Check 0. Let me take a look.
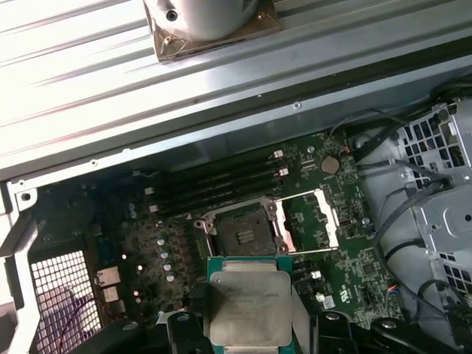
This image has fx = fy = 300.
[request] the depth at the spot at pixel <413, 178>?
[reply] 34 centimetres
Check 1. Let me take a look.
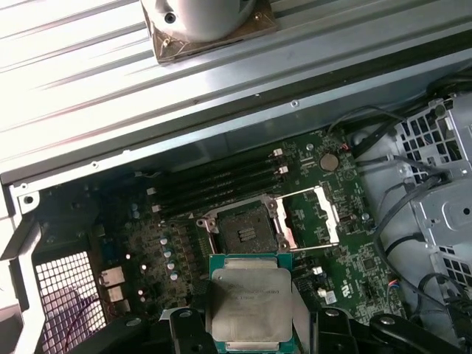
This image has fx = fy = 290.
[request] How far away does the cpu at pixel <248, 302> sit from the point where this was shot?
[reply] 16 centimetres
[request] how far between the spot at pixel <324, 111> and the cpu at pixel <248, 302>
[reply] 19 centimetres
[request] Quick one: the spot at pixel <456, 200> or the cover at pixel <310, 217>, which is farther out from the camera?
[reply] the cover at pixel <310, 217>
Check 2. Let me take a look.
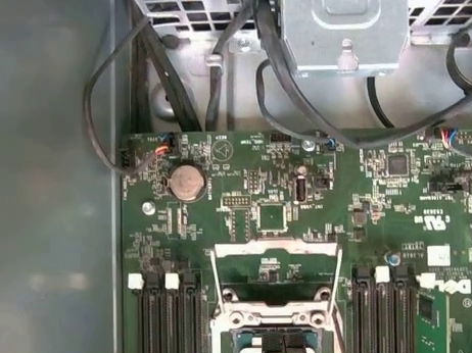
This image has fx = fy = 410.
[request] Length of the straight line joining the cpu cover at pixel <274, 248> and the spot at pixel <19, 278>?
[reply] 13 centimetres
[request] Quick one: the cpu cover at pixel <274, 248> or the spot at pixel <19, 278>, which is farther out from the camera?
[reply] the cpu cover at pixel <274, 248>
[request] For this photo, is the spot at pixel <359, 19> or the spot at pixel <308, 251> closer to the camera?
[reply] the spot at pixel <359, 19>
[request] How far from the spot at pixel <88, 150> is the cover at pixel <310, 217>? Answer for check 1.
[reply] 24 centimetres
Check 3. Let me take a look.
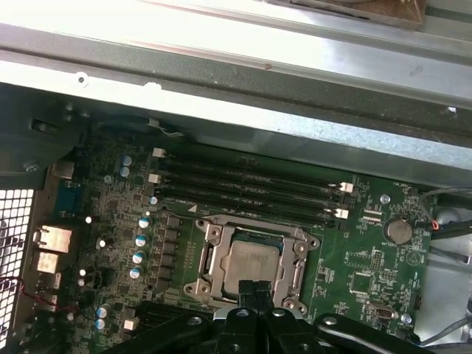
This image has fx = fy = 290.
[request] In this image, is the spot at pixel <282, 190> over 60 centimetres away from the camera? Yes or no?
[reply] no
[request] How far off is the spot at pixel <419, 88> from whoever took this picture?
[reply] 26 centimetres
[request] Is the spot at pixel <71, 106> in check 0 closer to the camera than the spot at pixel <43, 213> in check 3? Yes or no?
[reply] no
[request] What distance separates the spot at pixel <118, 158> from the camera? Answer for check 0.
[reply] 19 centimetres
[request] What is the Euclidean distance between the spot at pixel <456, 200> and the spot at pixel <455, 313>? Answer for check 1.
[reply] 11 centimetres
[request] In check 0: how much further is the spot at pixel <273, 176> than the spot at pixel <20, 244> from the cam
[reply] 13 centimetres
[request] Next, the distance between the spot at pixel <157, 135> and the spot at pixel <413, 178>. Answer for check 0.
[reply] 30 centimetres
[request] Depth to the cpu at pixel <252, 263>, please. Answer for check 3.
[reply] 23 centimetres
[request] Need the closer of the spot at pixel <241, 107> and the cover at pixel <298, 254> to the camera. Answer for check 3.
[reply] the spot at pixel <241, 107>
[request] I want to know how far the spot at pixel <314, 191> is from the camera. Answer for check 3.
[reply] 24 centimetres
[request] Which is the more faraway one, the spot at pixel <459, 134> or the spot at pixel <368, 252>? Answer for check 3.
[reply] the spot at pixel <368, 252>
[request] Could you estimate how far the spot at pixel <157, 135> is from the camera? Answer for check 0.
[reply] 19 centimetres
